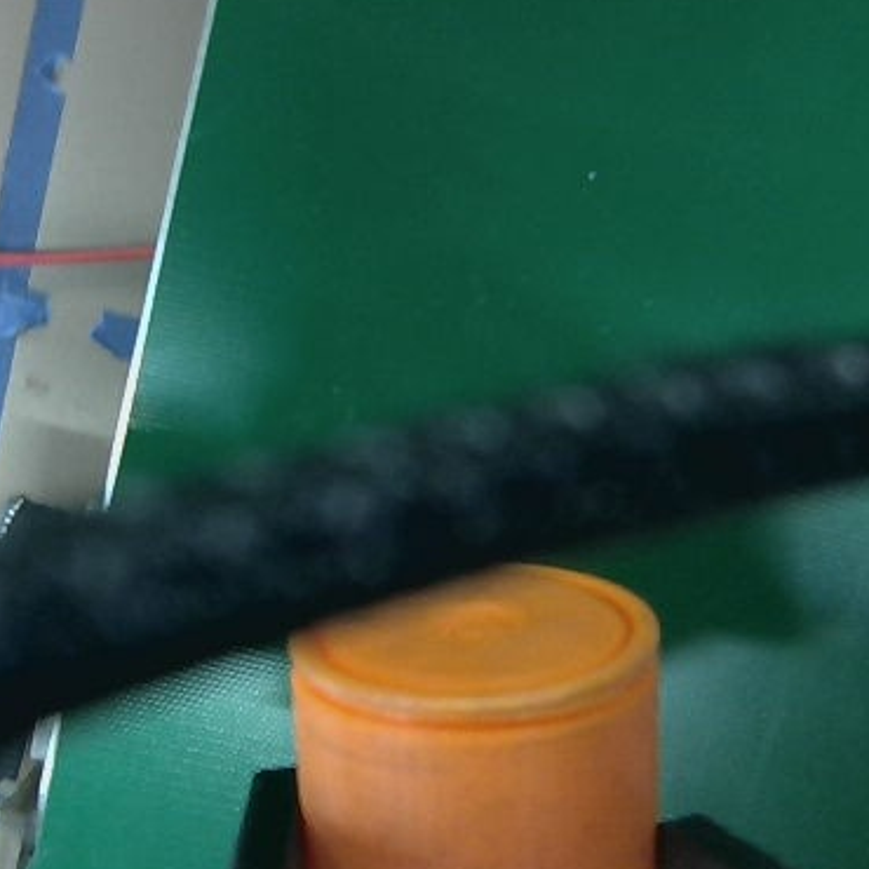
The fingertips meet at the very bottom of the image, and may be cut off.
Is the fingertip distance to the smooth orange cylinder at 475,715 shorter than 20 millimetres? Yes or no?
no
